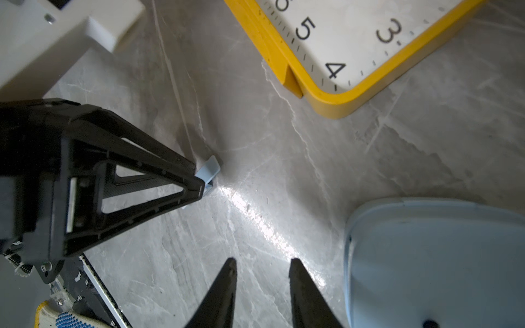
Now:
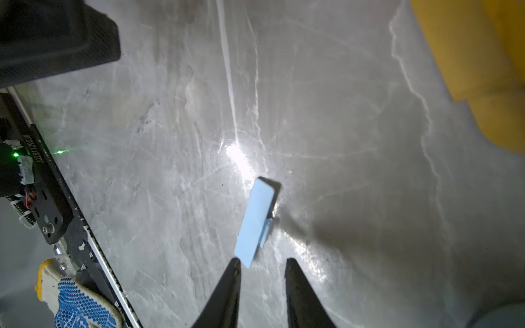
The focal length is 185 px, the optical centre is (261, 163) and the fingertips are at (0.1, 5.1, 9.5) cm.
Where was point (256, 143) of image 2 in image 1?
[204, 149]
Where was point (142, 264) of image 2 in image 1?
[133, 273]
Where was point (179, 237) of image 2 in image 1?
[161, 237]
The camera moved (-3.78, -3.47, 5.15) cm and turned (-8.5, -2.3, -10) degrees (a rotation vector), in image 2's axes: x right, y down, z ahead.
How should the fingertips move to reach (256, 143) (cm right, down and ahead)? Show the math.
Same point in image 1: (204, 149)
Lens distortion: small
Corrected for the turn = (204, 149) rotated by (8.5, 2.3, 10) degrees = (216, 112)
Parallax in x = 216 - 256 = -40 px
Pixels from centre = 216 - 261 = -45 px
Depth = (focal length · move right - pixels from centre · move ahead) / parallax = (185 · (-3.78) - (-45) · 5.15) / (-40) = (-699.3 - (-231.75)) / (-40) = -467.55 / (-40) = 11.7 cm
Right of the camera = (x - centre x) · depth / focal length = (256 - 261) · 11.7 / 185 = -0.3 cm
Down from the camera = (y - centre y) · depth / focal length = (143 - 163) · 11.7 / 185 = -1.3 cm
Offset = (right, down, depth) - fingertips = (-0.3, -1.3, 11.7) - (0.1, 5.1, 9.5) = (-0.4, -6.4, 2.2) cm
If I closed now, would that point be between the fingertips? no
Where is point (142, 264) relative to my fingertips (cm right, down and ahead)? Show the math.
Same point in image 1: (133, 273)
Lens distortion: small
Corrected for the turn = (133, 273) rotated by (8.5, 2.3, 10) degrees = (138, 216)
Parallax in y = 216 - 264 = -48 px
Pixels from centre = 216 - 163 = 53 px
Depth = (focal length · move down - pixels from centre · move ahead) / parallax = (185 · (-3.47) - 53 · 5.15) / (-48) = (-641.95 - 272.95) / (-48) = -914.9 / (-48) = 19.1 cm
Right of the camera ≈ -12.4 cm
Down from the camera ≈ 9.8 cm
Offset = (right, down, depth) - fingertips = (-12.4, 9.8, 19.1) - (0.1, 5.1, 9.5) = (-12.5, 4.7, 9.6) cm
If I closed now, would that point be between the fingertips? no
